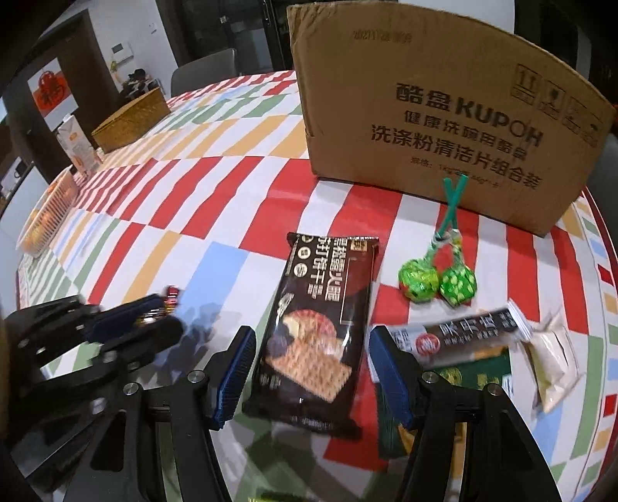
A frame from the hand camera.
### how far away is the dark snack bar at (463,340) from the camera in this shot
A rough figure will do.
The dark snack bar at (463,340) sits about 10 centimetres away.

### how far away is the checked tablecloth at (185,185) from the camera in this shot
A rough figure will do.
The checked tablecloth at (185,185) sits about 24 centimetres away.

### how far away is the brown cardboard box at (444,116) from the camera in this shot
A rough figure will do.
The brown cardboard box at (444,116) sits about 11 centimetres away.

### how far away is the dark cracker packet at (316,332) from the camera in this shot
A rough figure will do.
The dark cracker packet at (316,332) sits about 12 centimetres away.

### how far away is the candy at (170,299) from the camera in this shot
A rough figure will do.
The candy at (170,299) sits about 12 centimetres away.

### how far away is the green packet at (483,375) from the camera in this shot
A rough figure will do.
The green packet at (483,375) sits about 10 centimetres away.

